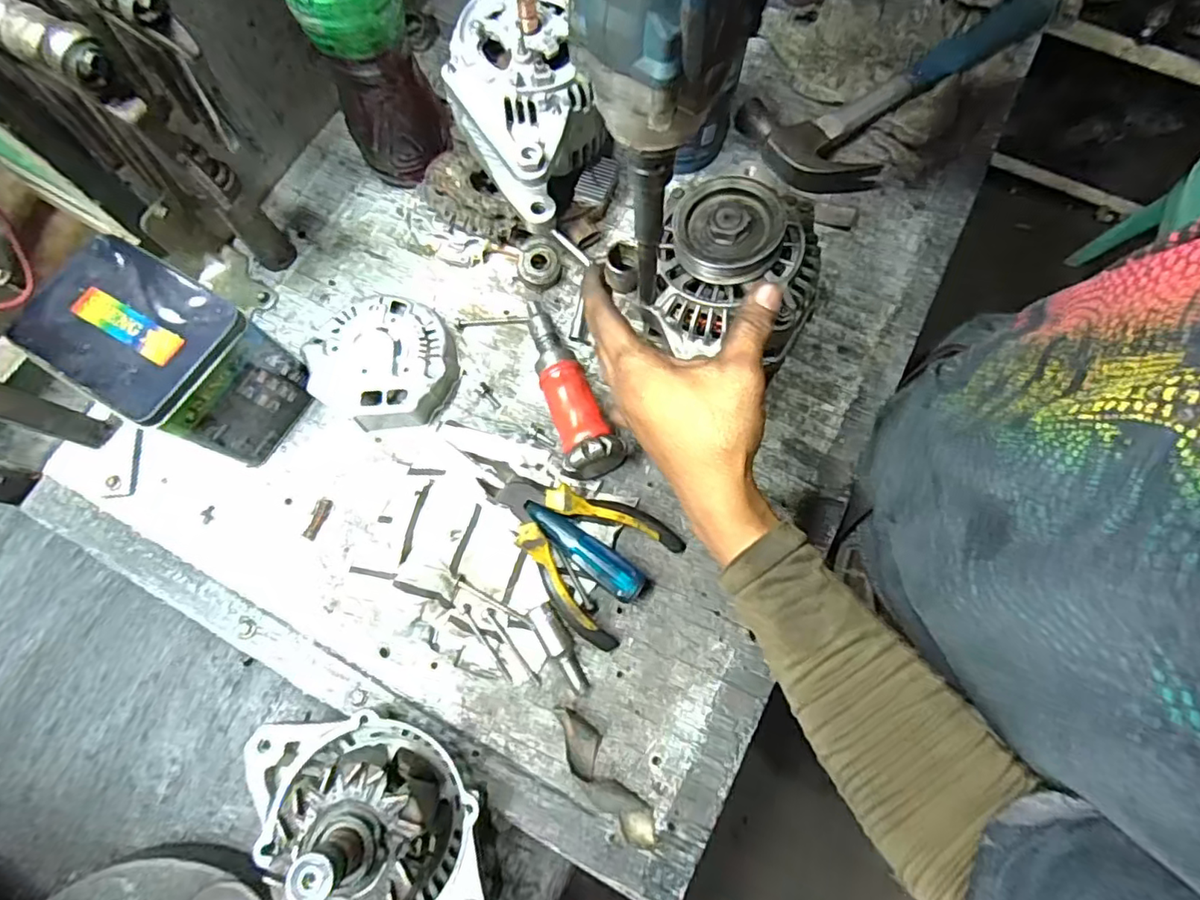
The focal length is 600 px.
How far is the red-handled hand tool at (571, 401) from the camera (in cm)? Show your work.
Edges: (529, 300), (617, 468)
Real span across the view ≈ 15.0 cm
Span in pixels = sqrt((617 - 529)^2 + (468 - 300)^2) = 190 px
Distance = focal length * real span / span in pixels = 600 * 15.0 / 190 = 47.4 cm
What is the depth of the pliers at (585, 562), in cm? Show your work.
Edges: (462, 452), (652, 585)
Real span across the view ≈ 16.8 cm
Span in pixels = sqrt((652 - 462)^2 + (585 - 452)^2) = 232 px
Distance = focal length * real span / span in pixels = 600 * 16.8 / 232 = 43.4 cm
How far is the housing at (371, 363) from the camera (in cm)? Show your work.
Edges: (305, 360), (458, 360)
Real span across the view ≈ 12.4 cm
Span in pixels = 458 - 305 = 153 px
Distance = focal length * real span / span in pixels = 600 * 12.4 / 153 = 48.6 cm
